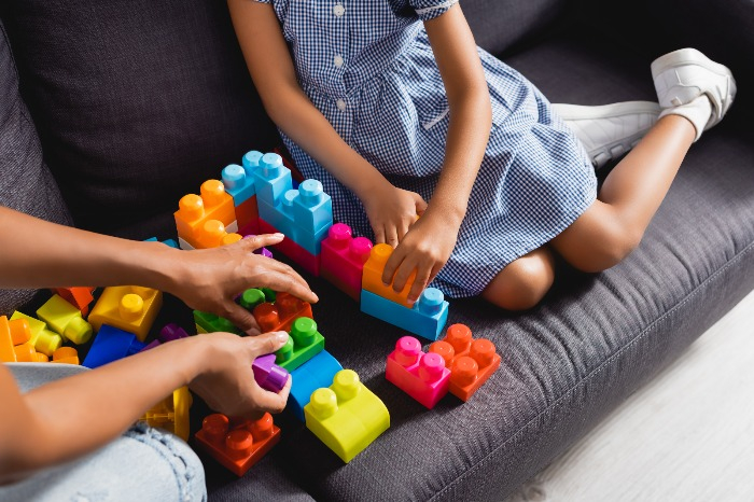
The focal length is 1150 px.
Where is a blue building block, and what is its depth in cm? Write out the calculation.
Location: (413, 317)
Endpoints: (361, 305), (447, 318)
Size in the image = √((447 − 361)² + (318 − 305)²) = 87 px
Real size ≈ 7.4 cm
Distance from the camera = focal length × real size / size in the image = 1150 × 7.4 / 87 = 97.8 cm
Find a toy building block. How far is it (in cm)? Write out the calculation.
Location: (346, 415)
Endpoints: (326, 388), (366, 446)
Size in the image = √((366 − 326)² + (446 − 388)²) = 70 px
Real size ≈ 5.6 cm
Distance from the camera = focal length × real size / size in the image = 1150 × 5.6 / 70 = 92.0 cm
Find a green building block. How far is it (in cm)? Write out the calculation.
Location: (299, 344)
Endpoints: (283, 366), (316, 323)
Size in the image = √((316 − 283)² + (366 − 323)²) = 54 px
Real size ≈ 4.4 cm
Distance from the camera = focal length × real size / size in the image = 1150 × 4.4 / 54 = 93.7 cm
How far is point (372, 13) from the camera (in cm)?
105.0
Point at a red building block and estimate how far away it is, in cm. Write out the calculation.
Location: (237, 441)
Endpoints: (196, 441), (279, 440)
Size in the image = √((279 − 196)² + (441 − 440)²) = 83 px
Real size ≈ 6.5 cm
Distance from the camera = focal length × real size / size in the image = 1150 × 6.5 / 83 = 90.1 cm
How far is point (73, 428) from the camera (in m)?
0.75
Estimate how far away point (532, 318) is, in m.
1.02
